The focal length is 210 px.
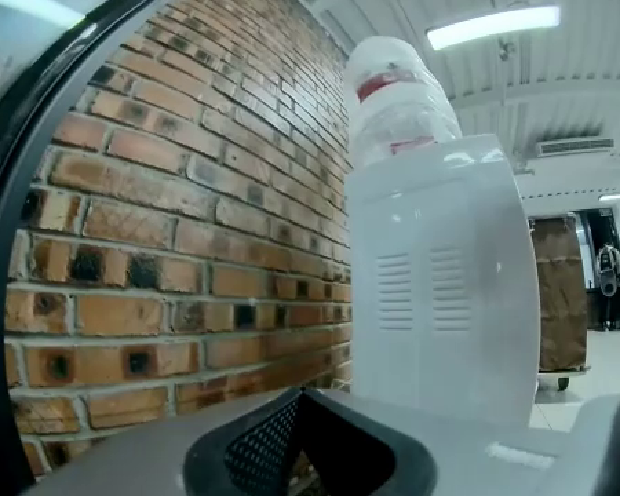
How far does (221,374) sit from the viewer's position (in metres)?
0.272

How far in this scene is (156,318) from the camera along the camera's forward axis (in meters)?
0.223

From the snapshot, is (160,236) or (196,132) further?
(196,132)

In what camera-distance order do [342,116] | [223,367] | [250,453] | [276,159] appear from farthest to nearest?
[342,116], [276,159], [223,367], [250,453]

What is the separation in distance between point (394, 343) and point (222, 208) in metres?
0.355

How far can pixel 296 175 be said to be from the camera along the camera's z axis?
1.754ft

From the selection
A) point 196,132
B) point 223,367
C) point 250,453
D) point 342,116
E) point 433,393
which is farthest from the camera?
point 342,116

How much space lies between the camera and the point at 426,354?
9.71 inches

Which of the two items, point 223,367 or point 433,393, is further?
point 223,367

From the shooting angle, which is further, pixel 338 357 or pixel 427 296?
pixel 338 357

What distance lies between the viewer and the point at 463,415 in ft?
0.622

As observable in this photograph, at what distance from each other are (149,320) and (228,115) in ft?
1.351

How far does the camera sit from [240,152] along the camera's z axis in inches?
15.71

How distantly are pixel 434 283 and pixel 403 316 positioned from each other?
0.066m

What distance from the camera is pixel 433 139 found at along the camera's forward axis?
33.4 centimetres

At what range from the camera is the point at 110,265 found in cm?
19.4

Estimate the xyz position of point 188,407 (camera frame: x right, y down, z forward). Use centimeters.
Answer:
(-17.7, 22.4, 21.5)

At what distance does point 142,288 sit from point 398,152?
0.479 meters

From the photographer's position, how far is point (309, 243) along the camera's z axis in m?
0.520

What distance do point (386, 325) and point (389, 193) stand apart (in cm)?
21.4

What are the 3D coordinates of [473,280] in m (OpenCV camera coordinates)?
(0.219, 0.035, 0.238)

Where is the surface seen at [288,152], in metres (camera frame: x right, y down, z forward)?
(-0.053, -0.249, 0.526)

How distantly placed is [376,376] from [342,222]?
49.7 centimetres
